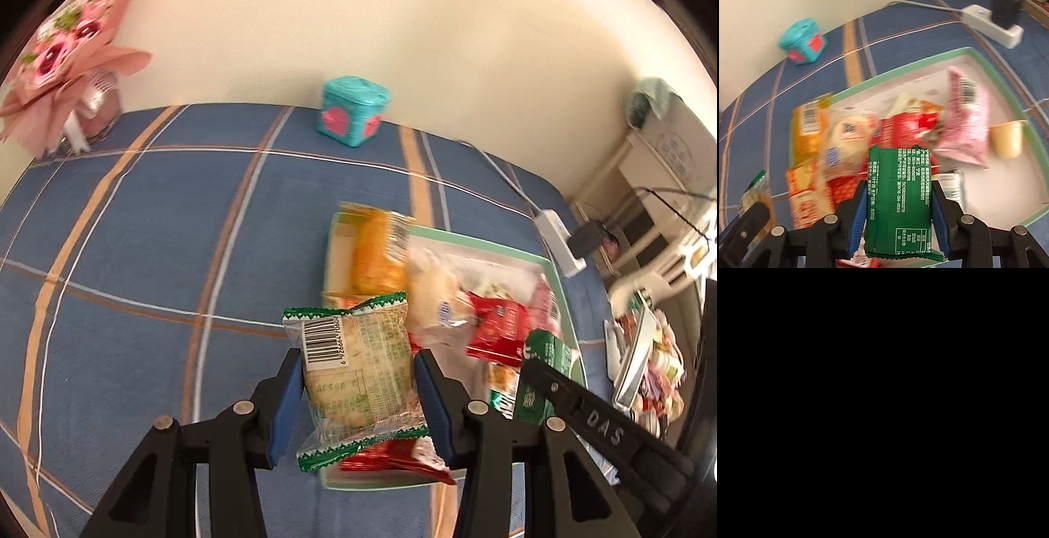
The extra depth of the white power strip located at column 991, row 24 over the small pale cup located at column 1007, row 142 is 0.077 m.
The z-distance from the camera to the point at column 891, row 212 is 0.101 m.
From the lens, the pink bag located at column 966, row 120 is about 0.160 m away.
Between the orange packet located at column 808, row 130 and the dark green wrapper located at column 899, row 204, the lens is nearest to the dark green wrapper.
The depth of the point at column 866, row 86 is 0.252 m.
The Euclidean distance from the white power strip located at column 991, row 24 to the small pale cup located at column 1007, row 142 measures 0.218 m.
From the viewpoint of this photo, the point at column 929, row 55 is 0.268 m away.
